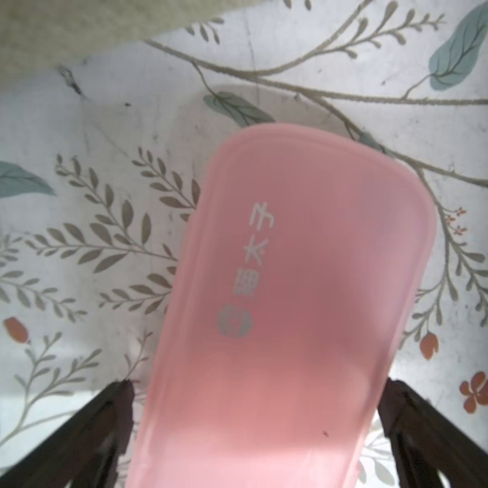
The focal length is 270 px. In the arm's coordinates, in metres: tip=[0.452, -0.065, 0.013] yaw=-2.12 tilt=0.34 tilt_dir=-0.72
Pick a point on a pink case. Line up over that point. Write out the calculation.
Pink case: at (286, 304)
Where the gripper would land: (264, 396)
Gap right in the picture ~ 0.006 m
Gap up in the picture ~ 0.032 m
Picture right, in the arm's axes = (cos(yaw), sin(yaw)) = (cos(-2.12), sin(-2.12)) = (-0.522, -0.853)
Picture up, in the arm's axes = (-sin(yaw), cos(yaw)) = (0.853, -0.522)
Move = gap right * picture right + gap up * picture up = 0.006 * (-0.522, -0.853) + 0.032 * (0.853, -0.522) = (0.024, -0.022) m
New position = tip + move = (0.452, -0.065) + (0.024, -0.022) = (0.476, -0.087) m
Distance to move = sqrt(0.024**2 + (-0.022)**2) = 0.033 m
Already lined up (within 0.02 m)? 0.033 >= 0.02, so no
